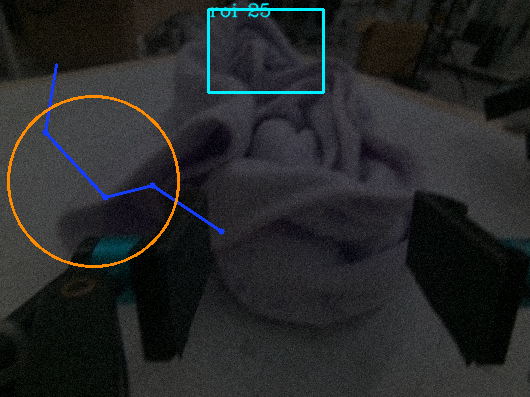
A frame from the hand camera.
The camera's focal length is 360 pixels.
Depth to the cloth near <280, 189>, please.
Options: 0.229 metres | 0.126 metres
0.126 metres
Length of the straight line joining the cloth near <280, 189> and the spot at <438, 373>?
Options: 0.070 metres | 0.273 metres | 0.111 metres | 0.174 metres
0.111 metres
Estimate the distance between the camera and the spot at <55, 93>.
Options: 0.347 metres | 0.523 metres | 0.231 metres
0.347 metres
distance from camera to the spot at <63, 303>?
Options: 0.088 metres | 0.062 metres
0.062 metres
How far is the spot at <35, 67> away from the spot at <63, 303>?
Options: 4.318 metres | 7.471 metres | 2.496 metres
2.496 metres
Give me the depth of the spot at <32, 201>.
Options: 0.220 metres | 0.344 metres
0.220 metres
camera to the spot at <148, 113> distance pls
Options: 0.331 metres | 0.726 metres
0.331 metres
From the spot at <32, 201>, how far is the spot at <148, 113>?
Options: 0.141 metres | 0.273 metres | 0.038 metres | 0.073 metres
0.141 metres
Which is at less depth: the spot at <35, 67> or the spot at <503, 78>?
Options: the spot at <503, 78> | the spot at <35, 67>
the spot at <35, 67>
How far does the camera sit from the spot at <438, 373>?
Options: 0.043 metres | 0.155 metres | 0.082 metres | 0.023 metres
0.155 metres
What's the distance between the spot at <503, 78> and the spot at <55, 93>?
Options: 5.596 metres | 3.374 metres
3.374 metres
